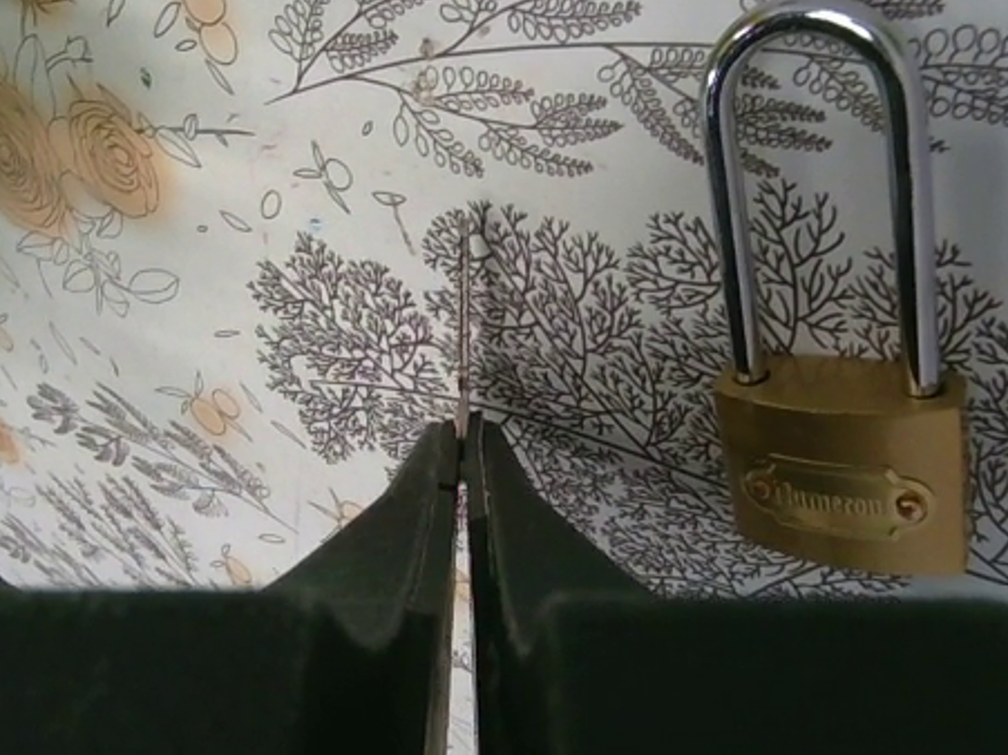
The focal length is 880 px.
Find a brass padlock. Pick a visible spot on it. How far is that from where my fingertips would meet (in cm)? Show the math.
Where the fingertips would meet: pixel (464, 440), depth ~ 14.9 cm
Brass padlock: pixel (845, 463), depth ~ 10.8 cm
Ahead = object depth - fingertip depth = 10.8 - 14.9 = -4.1 cm
Right of the fingertips ~ 4.8 cm
Down from the fingertips ~ -0.2 cm
Total distance = sqrt(ahead**2 + right**2 + down**2) = sqrt((-4.1)**2 + 4.8**2 + (-0.2)**2) = 6.3 cm
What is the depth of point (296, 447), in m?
0.20
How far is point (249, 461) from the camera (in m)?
0.22
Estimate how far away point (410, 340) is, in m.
0.16
